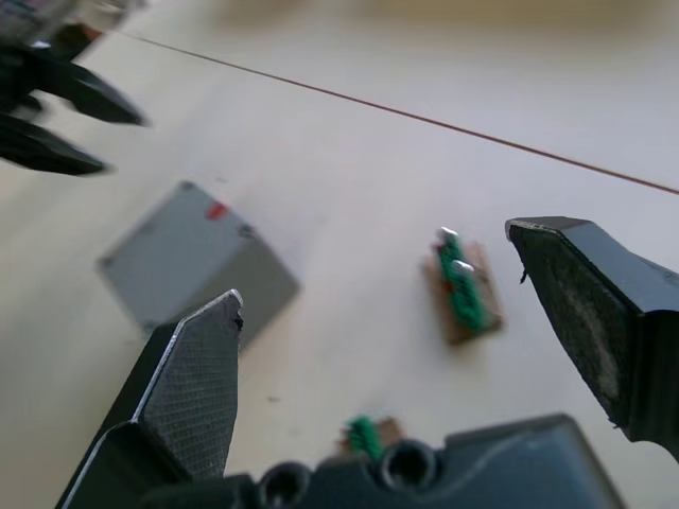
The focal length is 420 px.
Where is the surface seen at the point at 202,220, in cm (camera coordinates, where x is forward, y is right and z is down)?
(20.7, -6.9, -1.5)

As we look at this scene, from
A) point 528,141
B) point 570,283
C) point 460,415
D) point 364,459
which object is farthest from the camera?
point 528,141

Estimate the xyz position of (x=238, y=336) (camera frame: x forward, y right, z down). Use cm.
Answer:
(10.3, -2.5, 2.1)

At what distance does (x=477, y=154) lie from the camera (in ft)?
0.729

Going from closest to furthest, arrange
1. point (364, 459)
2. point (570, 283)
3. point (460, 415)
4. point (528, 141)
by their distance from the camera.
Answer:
point (364, 459), point (570, 283), point (460, 415), point (528, 141)

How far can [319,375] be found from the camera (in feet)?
0.625

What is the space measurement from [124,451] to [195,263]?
137 mm

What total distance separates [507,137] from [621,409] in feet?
0.597

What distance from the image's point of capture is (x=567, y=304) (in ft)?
0.260

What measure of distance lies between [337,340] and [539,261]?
0.404 ft

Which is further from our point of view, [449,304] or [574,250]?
[449,304]

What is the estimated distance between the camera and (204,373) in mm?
82

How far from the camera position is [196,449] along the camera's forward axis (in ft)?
0.238

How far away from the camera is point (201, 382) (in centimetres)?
8.0

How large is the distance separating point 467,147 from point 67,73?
22.3 centimetres

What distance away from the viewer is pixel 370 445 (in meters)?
0.148

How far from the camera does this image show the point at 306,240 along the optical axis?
0.788 ft

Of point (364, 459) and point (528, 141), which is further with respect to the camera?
point (528, 141)

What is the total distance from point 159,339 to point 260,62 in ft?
1.189

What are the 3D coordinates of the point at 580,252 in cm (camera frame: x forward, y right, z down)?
(7.3, 4.3, 0.0)

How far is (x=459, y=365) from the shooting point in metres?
0.166

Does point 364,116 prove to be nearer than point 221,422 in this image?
No

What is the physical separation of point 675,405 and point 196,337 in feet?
0.267
